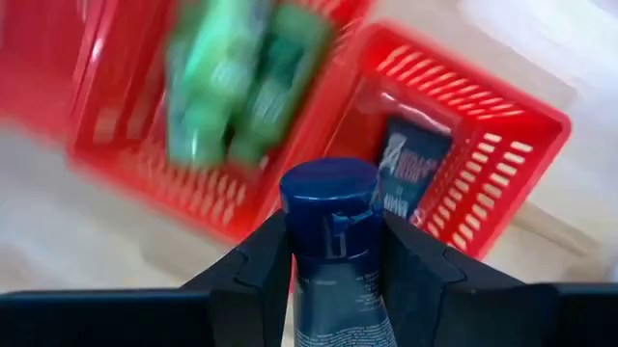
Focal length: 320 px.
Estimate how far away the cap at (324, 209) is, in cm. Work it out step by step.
True size ≈ 2.4 cm
Opposite edges: (286, 215), (378, 202)
Apparent size = √((378 − 286)² + (215 − 202)²) = 93 px
Distance from the camera = focal length × true size / apparent size = 320 × 2.4 / 93 = 8.3 cm
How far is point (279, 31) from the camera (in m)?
0.174
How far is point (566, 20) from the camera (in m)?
0.189
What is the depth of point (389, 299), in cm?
8.6
